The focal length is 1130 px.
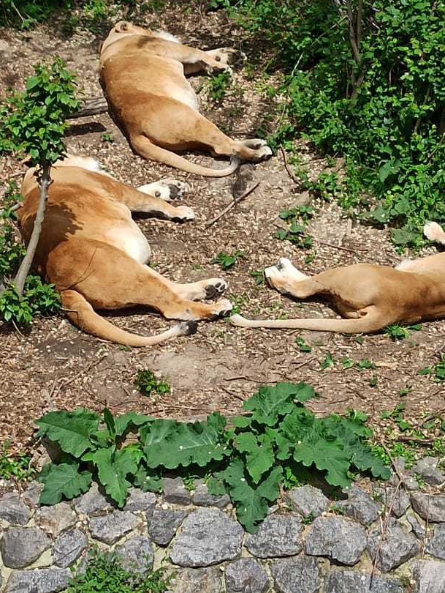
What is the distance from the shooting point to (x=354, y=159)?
8.91 m

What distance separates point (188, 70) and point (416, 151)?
2403mm

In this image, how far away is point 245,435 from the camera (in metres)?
6.26

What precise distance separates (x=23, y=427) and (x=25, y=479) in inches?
14.8

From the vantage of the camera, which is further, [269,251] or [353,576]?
[269,251]

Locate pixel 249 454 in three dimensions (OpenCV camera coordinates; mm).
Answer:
(149, 864, 6188)

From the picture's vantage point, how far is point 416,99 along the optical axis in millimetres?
8707

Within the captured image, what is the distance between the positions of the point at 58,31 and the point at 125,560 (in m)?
6.13

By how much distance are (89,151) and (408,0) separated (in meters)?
2.82

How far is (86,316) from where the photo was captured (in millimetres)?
7224

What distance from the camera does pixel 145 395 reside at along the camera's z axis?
680 cm

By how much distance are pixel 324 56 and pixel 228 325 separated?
3505mm

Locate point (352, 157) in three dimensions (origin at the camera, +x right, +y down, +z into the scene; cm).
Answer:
(103, -111, 892)

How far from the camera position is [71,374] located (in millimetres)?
6959

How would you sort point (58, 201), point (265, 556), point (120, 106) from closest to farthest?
point (265, 556)
point (58, 201)
point (120, 106)

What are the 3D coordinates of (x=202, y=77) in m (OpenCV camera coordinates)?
(-0.18, -1.97, 10.16)

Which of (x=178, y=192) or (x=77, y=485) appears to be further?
(x=178, y=192)

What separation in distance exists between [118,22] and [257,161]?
2.55m

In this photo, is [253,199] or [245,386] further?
[253,199]

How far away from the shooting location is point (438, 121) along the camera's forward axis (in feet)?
29.1

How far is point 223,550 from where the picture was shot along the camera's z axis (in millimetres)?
6122

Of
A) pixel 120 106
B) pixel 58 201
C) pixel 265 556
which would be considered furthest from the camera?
pixel 120 106

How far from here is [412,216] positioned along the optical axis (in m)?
8.50
